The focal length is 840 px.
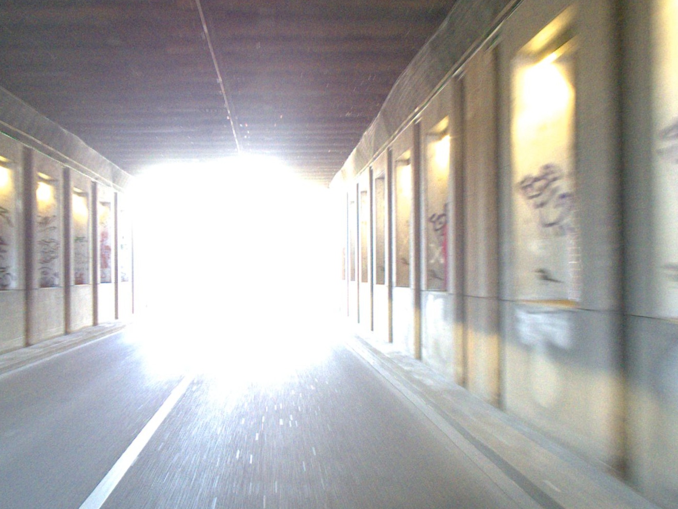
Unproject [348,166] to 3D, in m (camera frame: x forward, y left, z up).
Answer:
(25.15, -0.28, 2.53)

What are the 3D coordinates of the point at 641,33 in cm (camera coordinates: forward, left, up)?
(561, -197, 137)

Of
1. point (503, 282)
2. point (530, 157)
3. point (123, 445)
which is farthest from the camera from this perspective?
point (503, 282)

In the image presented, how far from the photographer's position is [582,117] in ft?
21.8

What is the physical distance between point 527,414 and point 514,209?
6.32 feet

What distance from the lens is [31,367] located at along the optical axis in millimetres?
13292

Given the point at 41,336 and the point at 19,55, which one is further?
the point at 41,336

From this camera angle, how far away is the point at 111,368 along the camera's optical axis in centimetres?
1306

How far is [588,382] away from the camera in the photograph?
6.52 meters

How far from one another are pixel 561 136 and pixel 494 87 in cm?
130

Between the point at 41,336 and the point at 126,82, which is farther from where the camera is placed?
the point at 41,336

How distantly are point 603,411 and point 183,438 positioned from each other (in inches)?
144

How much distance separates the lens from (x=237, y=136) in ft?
64.3

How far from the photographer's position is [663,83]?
5.31 meters

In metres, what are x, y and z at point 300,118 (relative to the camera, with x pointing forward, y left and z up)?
(17.69, 0.82, 2.73)

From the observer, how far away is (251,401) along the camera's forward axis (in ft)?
31.7

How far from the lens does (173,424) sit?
27.1 feet

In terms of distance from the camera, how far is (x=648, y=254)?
5.51 metres

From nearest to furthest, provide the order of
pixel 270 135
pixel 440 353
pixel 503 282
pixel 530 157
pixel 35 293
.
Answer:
pixel 530 157
pixel 503 282
pixel 440 353
pixel 35 293
pixel 270 135

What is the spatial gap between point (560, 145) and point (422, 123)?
5359mm

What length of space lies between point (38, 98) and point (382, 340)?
329 inches

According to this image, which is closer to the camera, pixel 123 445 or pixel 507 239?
pixel 123 445

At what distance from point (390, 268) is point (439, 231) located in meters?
4.22
